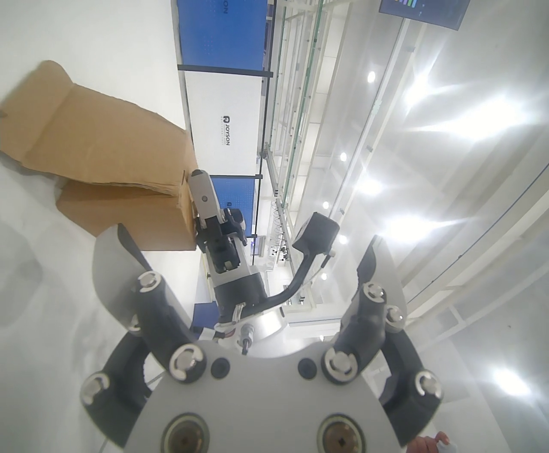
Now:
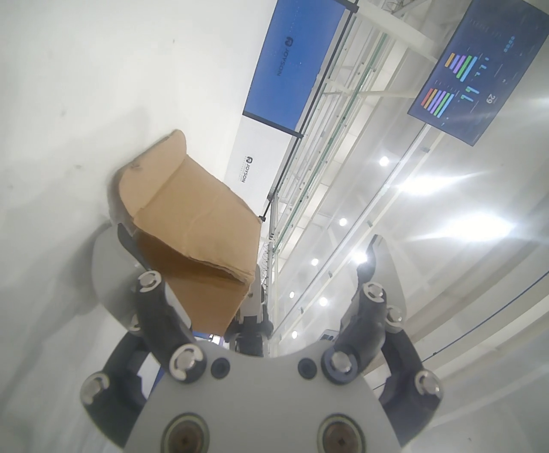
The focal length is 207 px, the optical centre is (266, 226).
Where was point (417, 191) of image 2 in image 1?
[412, 99]
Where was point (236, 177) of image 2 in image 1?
[219, 141]
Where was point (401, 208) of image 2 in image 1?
[399, 123]
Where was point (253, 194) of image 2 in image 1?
[243, 155]
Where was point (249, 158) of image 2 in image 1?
[226, 118]
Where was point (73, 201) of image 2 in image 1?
out of view
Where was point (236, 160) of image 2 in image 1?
[212, 124]
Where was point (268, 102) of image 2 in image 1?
[225, 48]
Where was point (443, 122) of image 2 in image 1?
[420, 11]
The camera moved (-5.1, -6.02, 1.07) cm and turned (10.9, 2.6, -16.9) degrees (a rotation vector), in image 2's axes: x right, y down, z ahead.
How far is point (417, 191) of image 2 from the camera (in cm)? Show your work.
Match in image 1: (412, 99)
Lens distortion: too large to triangulate
Estimated depth ≈ 415.3 cm
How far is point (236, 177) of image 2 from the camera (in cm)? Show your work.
Match in image 1: (219, 141)
Lens distortion: small
Corrected for the turn = (219, 141) rotated by (-10.9, -2.6, 16.9) degrees = (232, 173)
Shift in x = 232 - 236 = -4 px, too small to triangulate
Estimated depth ≈ 312.8 cm
